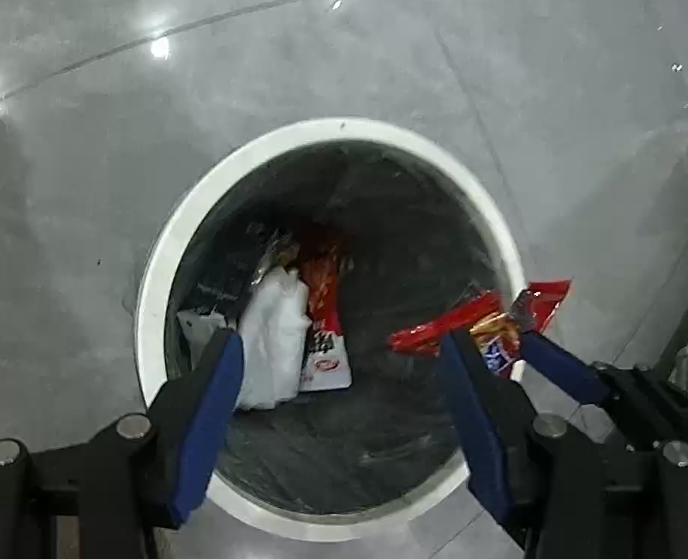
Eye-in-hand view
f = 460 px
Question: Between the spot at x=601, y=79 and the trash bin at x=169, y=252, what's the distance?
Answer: I'd say 100.8 cm.

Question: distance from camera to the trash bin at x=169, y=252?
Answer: 20.6 cm.

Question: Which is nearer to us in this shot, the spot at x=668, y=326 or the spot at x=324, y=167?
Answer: Pretty sure it's the spot at x=324, y=167.

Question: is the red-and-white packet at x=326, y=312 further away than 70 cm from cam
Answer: no

